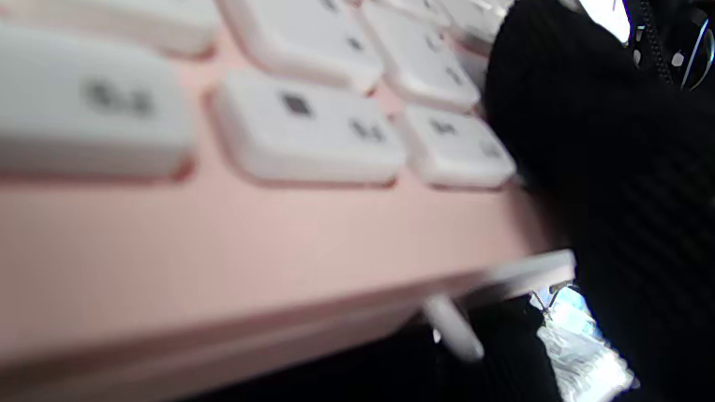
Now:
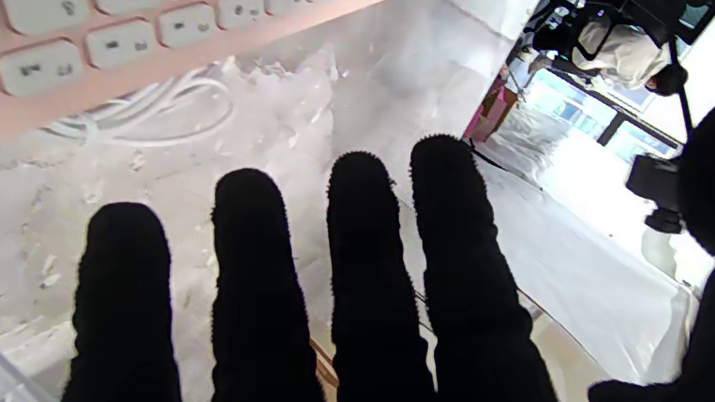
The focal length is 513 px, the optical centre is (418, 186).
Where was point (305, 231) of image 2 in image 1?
out of view
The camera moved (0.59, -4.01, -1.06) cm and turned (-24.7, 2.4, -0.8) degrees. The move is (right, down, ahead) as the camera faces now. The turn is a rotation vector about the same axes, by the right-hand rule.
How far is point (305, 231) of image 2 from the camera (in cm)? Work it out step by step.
In image 1: out of view, so can't triangulate
Depth ≈ 36.4 cm
